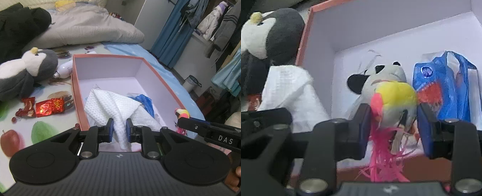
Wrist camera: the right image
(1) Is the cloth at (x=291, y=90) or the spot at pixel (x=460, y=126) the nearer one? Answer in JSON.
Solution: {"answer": "spot at pixel (x=460, y=126)"}
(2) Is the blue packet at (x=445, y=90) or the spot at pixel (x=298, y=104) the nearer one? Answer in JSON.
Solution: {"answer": "spot at pixel (x=298, y=104)"}
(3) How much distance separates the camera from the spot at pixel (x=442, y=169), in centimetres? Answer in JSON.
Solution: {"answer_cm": 25}
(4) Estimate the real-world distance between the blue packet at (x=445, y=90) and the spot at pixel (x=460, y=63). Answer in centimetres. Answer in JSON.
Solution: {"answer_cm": 4}
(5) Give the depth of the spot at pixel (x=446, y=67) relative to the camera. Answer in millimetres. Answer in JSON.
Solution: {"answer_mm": 341}
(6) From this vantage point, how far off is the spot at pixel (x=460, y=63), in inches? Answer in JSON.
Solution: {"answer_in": 13}
